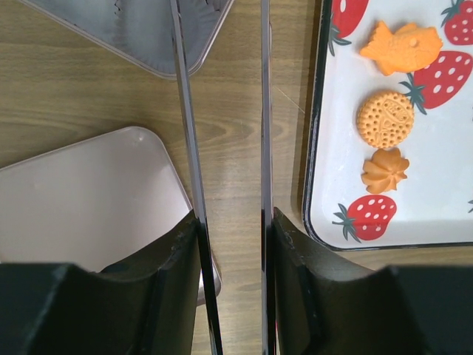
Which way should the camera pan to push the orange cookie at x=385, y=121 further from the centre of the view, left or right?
left
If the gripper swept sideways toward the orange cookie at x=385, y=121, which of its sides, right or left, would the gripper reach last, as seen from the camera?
right
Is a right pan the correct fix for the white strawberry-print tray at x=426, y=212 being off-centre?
yes
